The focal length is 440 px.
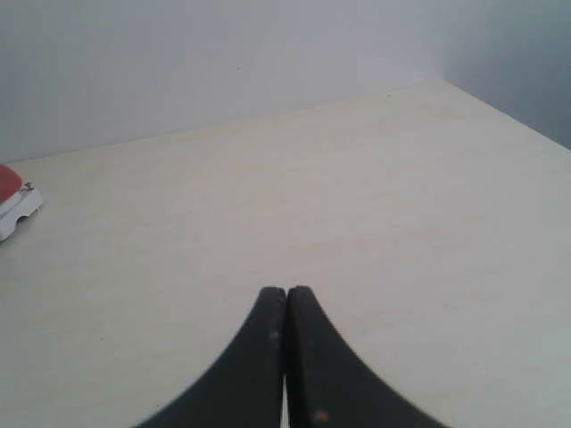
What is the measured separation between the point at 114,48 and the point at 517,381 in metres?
0.573

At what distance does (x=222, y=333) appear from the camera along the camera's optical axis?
33.5 centimetres

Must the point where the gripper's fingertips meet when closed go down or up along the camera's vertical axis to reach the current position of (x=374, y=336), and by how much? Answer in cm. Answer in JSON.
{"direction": "down", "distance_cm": 6.7}

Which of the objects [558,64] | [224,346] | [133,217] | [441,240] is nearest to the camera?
[224,346]

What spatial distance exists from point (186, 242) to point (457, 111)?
40.9 centimetres

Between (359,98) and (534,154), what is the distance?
27.1cm

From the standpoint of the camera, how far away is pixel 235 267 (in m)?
0.394

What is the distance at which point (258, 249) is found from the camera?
0.411m

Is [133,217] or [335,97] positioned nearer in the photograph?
[133,217]

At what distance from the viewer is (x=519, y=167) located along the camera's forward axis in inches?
18.71

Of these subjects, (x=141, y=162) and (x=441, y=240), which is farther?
(x=141, y=162)

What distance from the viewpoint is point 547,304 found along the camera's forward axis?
1.065 feet

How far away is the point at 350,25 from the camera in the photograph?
0.625 meters

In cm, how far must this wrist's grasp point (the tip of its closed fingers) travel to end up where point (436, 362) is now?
21.7

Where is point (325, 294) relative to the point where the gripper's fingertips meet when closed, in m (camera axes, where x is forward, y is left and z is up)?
(0.235, -0.034, -0.046)

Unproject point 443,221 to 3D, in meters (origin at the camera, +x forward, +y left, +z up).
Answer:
(0.414, -0.150, -0.021)

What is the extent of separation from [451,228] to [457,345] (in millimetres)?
129

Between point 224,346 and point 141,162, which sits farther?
point 141,162

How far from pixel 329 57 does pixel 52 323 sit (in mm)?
490

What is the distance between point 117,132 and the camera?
0.645m

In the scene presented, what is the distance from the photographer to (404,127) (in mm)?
583

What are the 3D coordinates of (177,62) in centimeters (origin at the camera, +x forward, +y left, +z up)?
(61.0, 14.6, 18.8)

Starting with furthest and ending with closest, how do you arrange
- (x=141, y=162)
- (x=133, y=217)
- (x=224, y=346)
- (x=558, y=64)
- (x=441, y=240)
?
1. (x=558, y=64)
2. (x=141, y=162)
3. (x=133, y=217)
4. (x=441, y=240)
5. (x=224, y=346)

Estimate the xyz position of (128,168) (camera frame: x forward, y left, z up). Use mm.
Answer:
(577, 204, 39)

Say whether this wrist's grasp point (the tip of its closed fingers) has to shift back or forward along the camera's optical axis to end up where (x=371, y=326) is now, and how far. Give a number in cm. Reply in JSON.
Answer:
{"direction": "forward", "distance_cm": 20.4}

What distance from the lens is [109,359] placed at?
327mm

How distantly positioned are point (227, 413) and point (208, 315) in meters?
0.299
